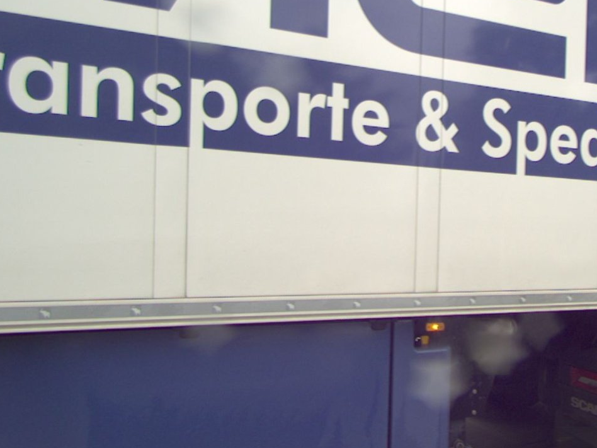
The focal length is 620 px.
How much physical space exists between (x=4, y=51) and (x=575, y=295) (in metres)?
2.89

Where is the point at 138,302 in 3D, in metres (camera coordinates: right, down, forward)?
(-0.61, 0.30, 2.52)

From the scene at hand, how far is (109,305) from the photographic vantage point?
8.14 feet

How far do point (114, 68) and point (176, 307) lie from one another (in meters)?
0.93

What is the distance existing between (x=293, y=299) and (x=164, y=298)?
55 centimetres

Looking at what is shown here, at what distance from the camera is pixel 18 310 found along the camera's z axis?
7.88ft

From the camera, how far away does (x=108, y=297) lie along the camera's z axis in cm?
248

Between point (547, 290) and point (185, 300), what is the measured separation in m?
1.90

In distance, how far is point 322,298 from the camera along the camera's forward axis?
2809 millimetres

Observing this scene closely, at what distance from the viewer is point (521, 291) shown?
3.15 metres

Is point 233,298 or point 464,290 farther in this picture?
point 464,290

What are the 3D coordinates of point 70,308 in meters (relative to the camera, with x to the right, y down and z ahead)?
(-0.84, 0.31, 2.46)

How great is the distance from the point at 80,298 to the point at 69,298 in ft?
0.12

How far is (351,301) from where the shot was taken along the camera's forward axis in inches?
113

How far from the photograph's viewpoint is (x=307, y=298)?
2.79 m

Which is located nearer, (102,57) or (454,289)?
(102,57)

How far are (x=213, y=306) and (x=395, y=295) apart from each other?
0.85 m

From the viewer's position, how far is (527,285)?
3161 millimetres

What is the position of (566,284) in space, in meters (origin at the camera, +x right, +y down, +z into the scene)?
(1.48, 0.32, 3.24)

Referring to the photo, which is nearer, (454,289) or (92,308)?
(92,308)

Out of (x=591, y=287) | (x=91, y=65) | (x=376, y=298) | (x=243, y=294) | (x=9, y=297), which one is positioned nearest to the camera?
(x=9, y=297)

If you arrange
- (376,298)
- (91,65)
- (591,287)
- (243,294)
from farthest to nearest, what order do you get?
1. (591,287)
2. (376,298)
3. (243,294)
4. (91,65)

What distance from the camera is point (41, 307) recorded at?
242cm
